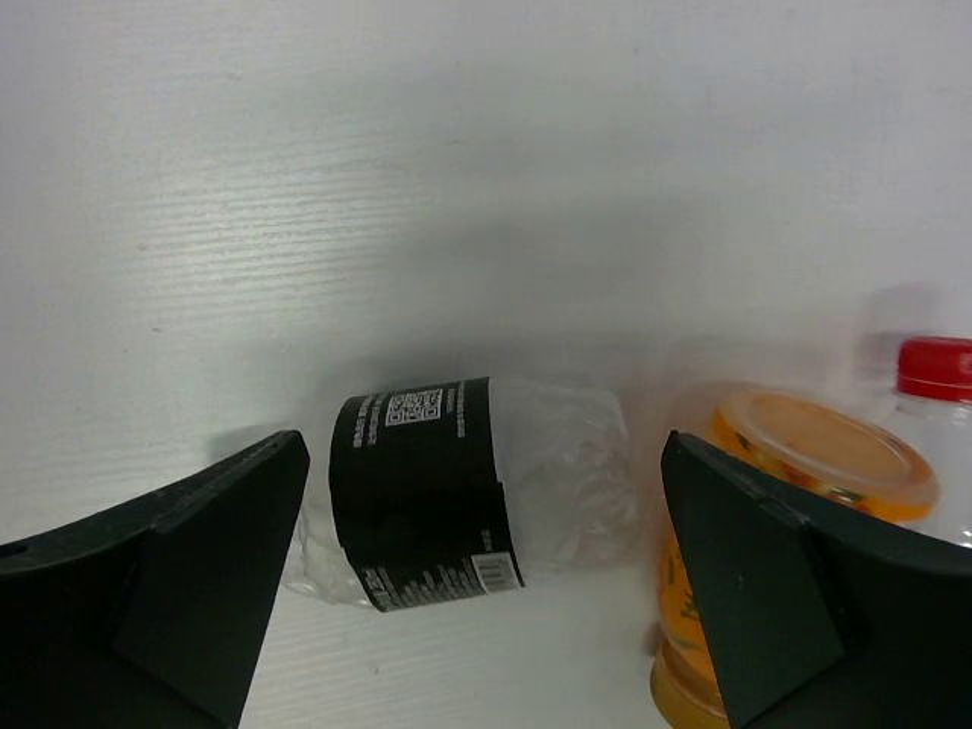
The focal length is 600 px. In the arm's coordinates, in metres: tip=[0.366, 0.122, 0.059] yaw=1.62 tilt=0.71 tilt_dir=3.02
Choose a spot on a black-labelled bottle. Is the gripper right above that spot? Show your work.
Black-labelled bottle: pixel (433, 492)
Where the gripper would land: (480, 445)
Gap right in the picture ~ -0.011 m
Gap up in the picture ~ -0.009 m
Picture right, in the arm's axes = (cos(yaw), sin(yaw)) = (cos(1.62), sin(1.62)) = (-0.049, 0.999)
Picture up, in the arm's axes = (-sin(yaw), cos(yaw)) = (-0.999, -0.049)
Move = gap right * picture right + gap up * picture up = -0.011 * (-0.049, 0.999) + (-0.009) * (-0.999, -0.049) = (0.010, -0.011) m
Goal = tip + move = (0.366, 0.122) + (0.010, -0.011) = (0.376, 0.111) m
Length of the move = sqrt(0.010**2 + (-0.011)**2) = 0.015 m
Lined up (within 0.02 m)? 0.015 < 0.02, so yes
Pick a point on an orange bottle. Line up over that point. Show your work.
Orange bottle: pixel (798, 447)
Where the gripper would land: (480, 445)
Gap right in the picture ~ 0.089 m
Gap up in the picture ~ -0.006 m
Picture right, in the arm's axes = (cos(yaw), sin(yaw)) = (cos(1.62), sin(1.62)) = (-0.049, 0.999)
Picture up, in the arm's axes = (-sin(yaw), cos(yaw)) = (-0.999, -0.049)
Move = gap right * picture right + gap up * picture up = 0.089 * (-0.049, 0.999) + (-0.006) * (-0.999, -0.049) = (0.002, 0.089) m
Goal = tip + move = (0.366, 0.122) + (0.002, 0.089) = (0.368, 0.211) m
Length of the move = sqrt(0.002**2 + 0.089**2) = 0.089 m
Lined up to begin with (within 0.02 m)? 0.089 >= 0.02, so no
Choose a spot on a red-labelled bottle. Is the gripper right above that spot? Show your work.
Red-labelled bottle: pixel (934, 395)
Where the gripper would land: (480, 445)
Gap right in the picture ~ 0.150 m
Gap up in the picture ~ 0.002 m
Picture right, in the arm's axes = (cos(yaw), sin(yaw)) = (cos(1.62), sin(1.62)) = (-0.049, 0.999)
Picture up, in the arm's axes = (-sin(yaw), cos(yaw)) = (-0.999, -0.049)
Move = gap right * picture right + gap up * picture up = 0.150 * (-0.049, 0.999) + 0.002 * (-0.999, -0.049) = (-0.009, 0.150) m
Goal = tip + move = (0.366, 0.122) + (-0.009, 0.150) = (0.357, 0.272) m
Length of the move = sqrt((-0.009)**2 + 0.150**2) = 0.150 m
Lined up (within 0.02 m)? 0.150 >= 0.02, so no
